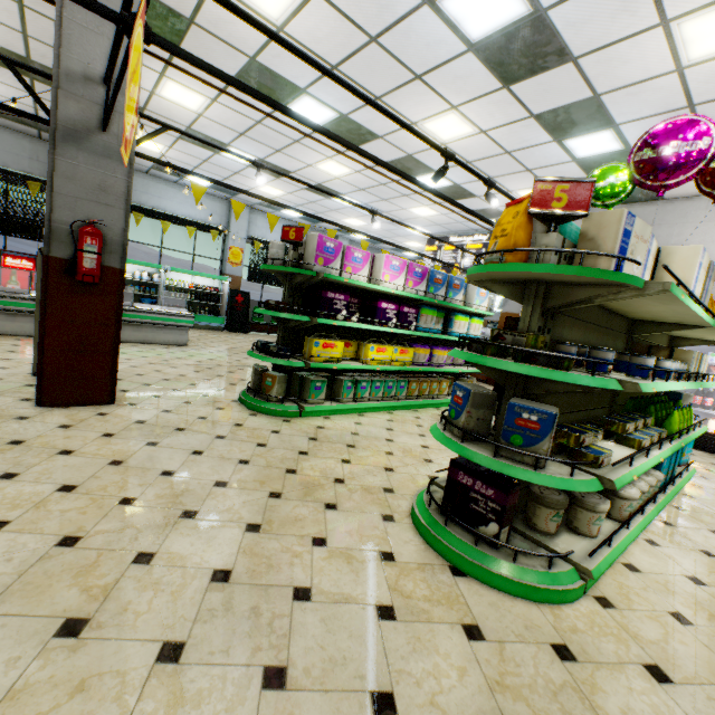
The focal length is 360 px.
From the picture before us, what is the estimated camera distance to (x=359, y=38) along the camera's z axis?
15.3 ft

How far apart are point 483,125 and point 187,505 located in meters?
7.08

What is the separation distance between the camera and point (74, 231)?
11.9 ft

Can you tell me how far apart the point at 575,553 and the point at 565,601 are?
1.23ft

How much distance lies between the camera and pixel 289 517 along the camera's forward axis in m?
2.51

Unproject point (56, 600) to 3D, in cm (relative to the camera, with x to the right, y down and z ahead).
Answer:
(-136, 110, 161)

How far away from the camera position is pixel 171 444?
3.38 meters

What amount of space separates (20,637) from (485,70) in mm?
6838

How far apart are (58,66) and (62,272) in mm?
1906

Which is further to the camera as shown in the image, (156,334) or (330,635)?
(156,334)

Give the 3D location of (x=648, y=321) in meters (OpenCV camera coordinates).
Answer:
(2.98, -0.37, 3.66)

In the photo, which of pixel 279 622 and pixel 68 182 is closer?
pixel 279 622

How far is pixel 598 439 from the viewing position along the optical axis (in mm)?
2746

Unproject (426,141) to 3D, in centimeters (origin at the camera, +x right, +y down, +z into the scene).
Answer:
(71, -223, 368)

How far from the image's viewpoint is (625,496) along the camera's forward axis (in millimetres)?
2861

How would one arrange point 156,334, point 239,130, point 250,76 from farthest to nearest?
point 156,334 > point 239,130 > point 250,76

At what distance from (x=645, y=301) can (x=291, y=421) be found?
3.72 metres

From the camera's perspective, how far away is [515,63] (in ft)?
15.3

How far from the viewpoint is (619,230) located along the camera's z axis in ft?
7.38

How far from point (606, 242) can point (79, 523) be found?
145 inches

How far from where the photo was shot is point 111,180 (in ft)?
12.3

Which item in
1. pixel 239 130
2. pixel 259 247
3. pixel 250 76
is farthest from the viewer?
pixel 259 247
